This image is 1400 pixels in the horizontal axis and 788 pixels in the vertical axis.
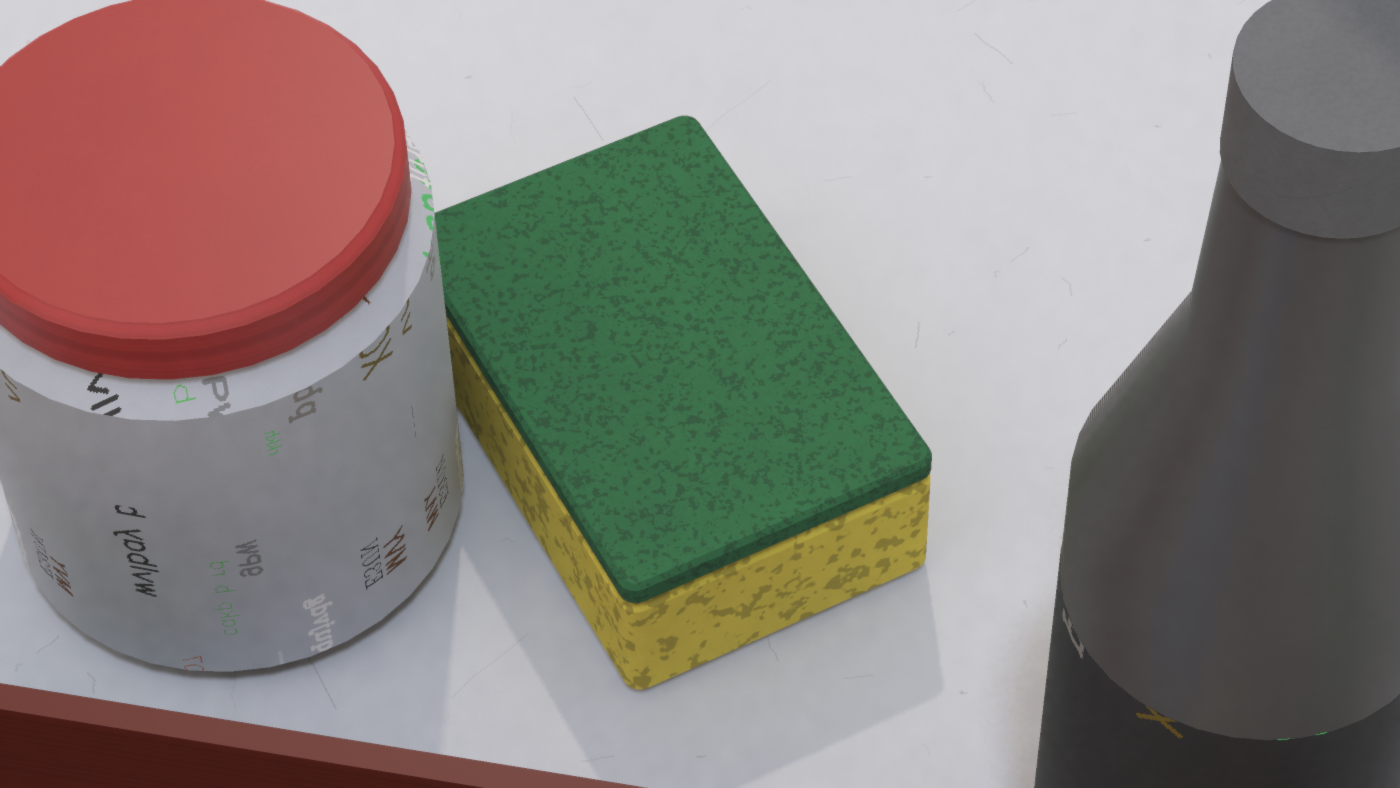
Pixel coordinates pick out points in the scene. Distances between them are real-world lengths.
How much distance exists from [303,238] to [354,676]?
107 millimetres

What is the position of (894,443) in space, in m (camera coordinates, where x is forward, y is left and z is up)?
(0.670, -0.037, -0.009)

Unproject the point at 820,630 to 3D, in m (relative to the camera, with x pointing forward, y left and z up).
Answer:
(0.688, -0.023, -0.046)

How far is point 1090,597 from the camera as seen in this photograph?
1.759ft

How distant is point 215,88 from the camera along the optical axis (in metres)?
0.635

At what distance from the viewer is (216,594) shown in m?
0.656

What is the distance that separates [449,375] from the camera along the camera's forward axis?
67.4 centimetres

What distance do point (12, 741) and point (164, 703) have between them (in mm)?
83

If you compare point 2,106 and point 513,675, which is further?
point 513,675

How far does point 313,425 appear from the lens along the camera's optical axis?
0.627 m

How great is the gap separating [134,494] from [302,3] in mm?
192

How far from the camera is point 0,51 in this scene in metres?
0.786

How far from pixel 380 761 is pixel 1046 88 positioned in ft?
0.863

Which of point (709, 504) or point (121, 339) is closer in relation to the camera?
point (121, 339)

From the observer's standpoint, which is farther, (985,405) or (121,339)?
(985,405)

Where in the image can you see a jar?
(219,334)

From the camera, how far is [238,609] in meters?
0.661

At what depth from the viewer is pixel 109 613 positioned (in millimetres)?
669
